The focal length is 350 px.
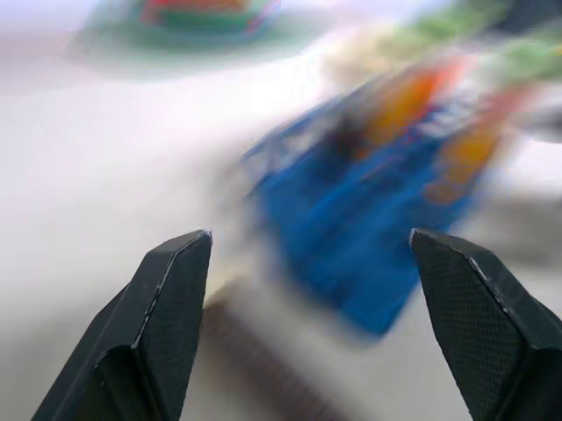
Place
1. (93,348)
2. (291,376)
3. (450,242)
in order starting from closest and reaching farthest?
1. (93,348)
2. (450,242)
3. (291,376)

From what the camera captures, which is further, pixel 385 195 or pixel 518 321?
pixel 385 195

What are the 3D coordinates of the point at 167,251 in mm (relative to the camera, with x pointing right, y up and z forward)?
(-26, -9, 79)

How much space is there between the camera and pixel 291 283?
0.20 meters

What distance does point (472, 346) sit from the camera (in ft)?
0.23

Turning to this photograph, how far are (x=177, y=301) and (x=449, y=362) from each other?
6.4 centimetres

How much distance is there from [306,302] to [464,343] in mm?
128

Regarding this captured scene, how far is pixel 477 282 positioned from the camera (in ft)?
0.23

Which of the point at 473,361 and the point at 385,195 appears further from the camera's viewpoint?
the point at 385,195

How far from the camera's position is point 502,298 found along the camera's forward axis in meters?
0.07

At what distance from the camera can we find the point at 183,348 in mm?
76

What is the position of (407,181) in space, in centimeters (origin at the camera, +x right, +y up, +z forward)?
(8.6, 2.1, 23.5)

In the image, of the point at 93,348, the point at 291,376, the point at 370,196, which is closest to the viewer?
the point at 93,348

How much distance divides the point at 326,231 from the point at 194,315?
0.433ft

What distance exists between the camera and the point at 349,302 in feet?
0.62

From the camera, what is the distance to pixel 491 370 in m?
0.07

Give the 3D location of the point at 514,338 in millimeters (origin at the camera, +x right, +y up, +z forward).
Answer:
(41, -22, 60)

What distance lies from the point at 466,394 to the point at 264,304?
0.13m

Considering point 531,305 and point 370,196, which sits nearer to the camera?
point 531,305

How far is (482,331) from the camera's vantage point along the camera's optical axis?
0.07 m

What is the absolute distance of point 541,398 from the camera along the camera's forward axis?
58mm

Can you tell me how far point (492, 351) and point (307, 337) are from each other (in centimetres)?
12.3

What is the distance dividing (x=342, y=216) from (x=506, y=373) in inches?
6.13
